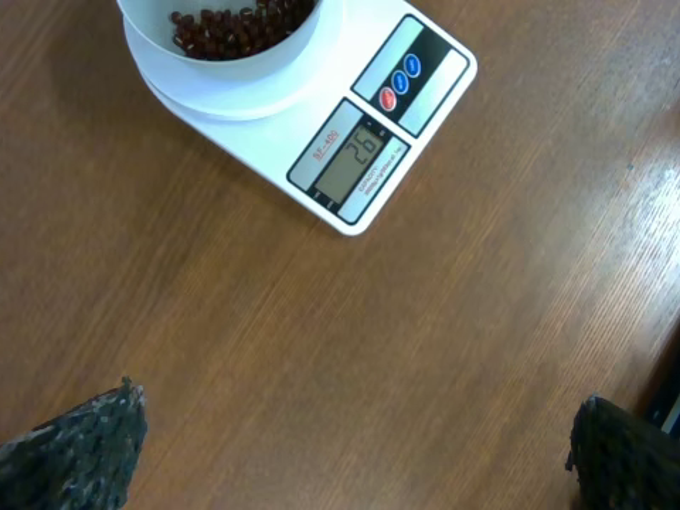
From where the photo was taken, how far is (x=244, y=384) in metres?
0.312

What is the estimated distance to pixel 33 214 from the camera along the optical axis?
0.331 m

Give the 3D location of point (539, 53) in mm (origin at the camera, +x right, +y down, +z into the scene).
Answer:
(145, -147, 325)

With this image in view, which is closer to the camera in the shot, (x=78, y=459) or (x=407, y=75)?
(x=78, y=459)

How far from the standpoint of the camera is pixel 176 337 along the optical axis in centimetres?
31.7

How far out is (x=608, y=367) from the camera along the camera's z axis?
30.1 centimetres

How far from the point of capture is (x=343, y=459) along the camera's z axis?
0.996 feet

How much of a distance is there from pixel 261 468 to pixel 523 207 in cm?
25.0

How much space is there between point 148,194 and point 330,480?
23.1 cm

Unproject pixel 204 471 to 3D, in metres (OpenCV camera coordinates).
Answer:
(-0.089, 0.143, 0.307)

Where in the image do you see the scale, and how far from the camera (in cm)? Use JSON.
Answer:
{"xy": [380, 135], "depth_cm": 30.6}

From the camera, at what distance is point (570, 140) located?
317 millimetres

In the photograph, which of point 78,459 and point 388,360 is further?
point 388,360

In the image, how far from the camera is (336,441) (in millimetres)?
305

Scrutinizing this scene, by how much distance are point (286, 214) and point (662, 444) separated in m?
0.273

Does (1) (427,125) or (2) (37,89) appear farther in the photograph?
(2) (37,89)

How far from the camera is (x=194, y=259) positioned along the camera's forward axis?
32.2cm

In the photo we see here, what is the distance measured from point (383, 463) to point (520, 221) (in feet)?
0.619
